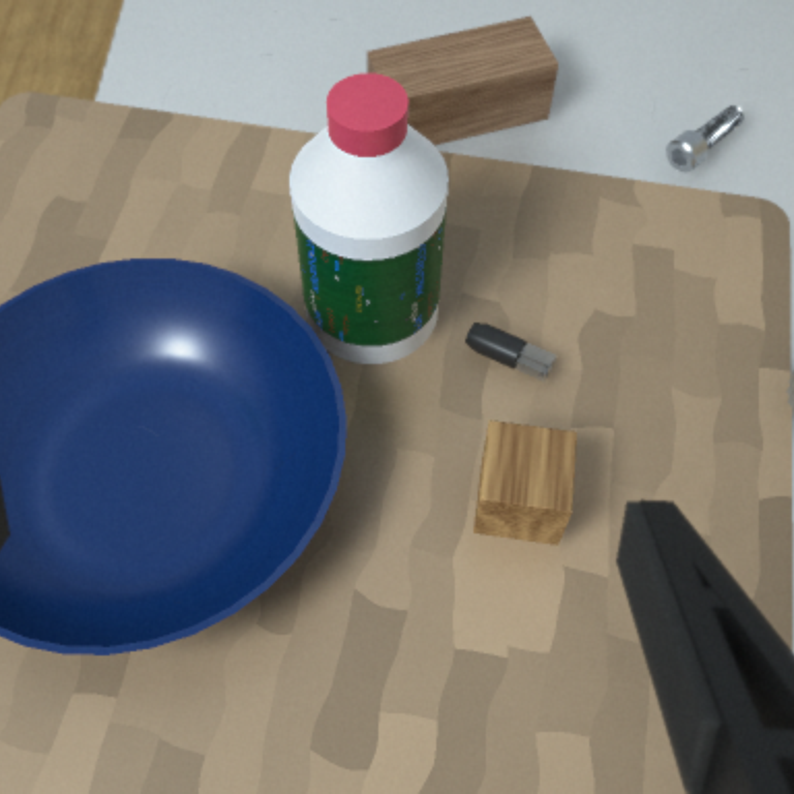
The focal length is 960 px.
<question>Figure out whether the bowl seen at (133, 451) lies left or right of the hand. Format: JSON</question>
<answer>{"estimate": "left"}</answer>
<question>left or right to line up w/ the bolt? Format: JSON</question>
<answer>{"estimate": "right"}</answer>
<question>How far off are the gripper fingertips from the block seen at (472, 79) in cm? Round it. Format: JSON</question>
<answer>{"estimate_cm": 41}</answer>
<question>Which way is pixel (236, 788) from the hand, and how far along each of the hand's axes in cm? Round it. Format: JSON Positive means right and down and forward.</question>
<answer>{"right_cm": -5, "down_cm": 22, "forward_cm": 15}</answer>
<question>Please say if the plug is on the left or right of the tool. Format: JSON</question>
<answer>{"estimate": "right"}</answer>
<question>Can you see if pixel (646, 371) is left of the fingertips? Format: JSON</question>
<answer>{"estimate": false}</answer>
<question>From the tips of the fingers, how far is it to the bottle in cm? Round it. Format: JSON</question>
<answer>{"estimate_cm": 26}</answer>
<question>The gripper must shift which way to line up with the cube seen at (526, 482), left or right? Format: JSON</question>
<answer>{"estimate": "right"}</answer>
